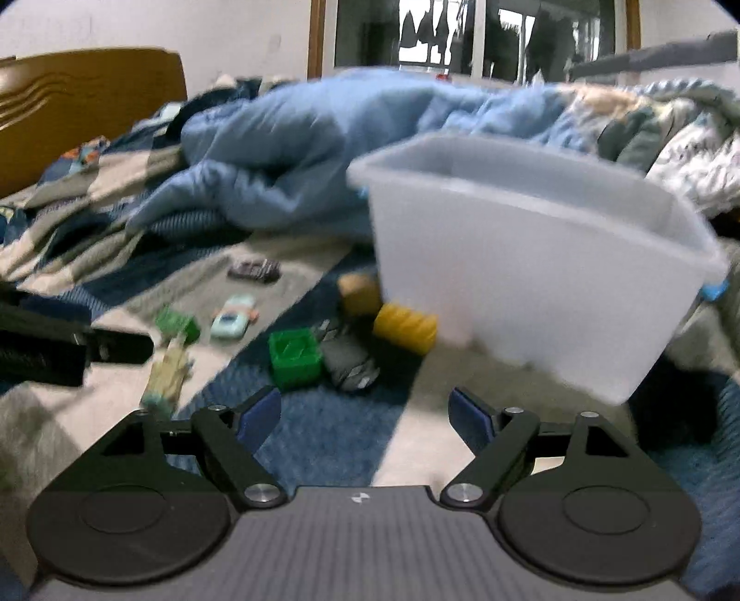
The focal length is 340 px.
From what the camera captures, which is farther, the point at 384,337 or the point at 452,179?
the point at 452,179

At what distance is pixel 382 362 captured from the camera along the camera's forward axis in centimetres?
25.6

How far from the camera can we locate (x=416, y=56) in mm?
2009

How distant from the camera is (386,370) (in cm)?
24.8

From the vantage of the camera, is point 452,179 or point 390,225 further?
point 452,179

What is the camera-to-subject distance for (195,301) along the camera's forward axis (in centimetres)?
31.7

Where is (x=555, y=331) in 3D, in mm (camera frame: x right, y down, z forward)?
(131, 14, 214)

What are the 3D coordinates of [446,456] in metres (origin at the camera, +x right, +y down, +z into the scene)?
(0.046, 0.083, 0.183)

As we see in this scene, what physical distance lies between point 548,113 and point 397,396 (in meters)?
0.377

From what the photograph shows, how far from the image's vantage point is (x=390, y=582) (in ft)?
0.120

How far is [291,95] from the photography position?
0.358 m

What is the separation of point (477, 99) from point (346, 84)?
0.166 meters

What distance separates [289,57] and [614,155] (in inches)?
91.72

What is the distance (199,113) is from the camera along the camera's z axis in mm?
597

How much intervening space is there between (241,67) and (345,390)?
8.161ft

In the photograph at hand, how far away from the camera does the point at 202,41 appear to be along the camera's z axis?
1.585 meters

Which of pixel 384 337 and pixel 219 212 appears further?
pixel 219 212

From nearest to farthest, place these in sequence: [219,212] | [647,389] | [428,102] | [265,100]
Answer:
[647,389], [428,102], [265,100], [219,212]

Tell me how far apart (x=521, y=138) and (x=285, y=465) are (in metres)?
0.398

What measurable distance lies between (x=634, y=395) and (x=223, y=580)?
293 mm

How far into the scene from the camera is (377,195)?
0.237m

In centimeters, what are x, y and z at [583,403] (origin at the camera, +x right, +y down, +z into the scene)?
(16.0, 6.8, 21.2)

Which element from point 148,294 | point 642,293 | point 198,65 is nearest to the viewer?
point 642,293
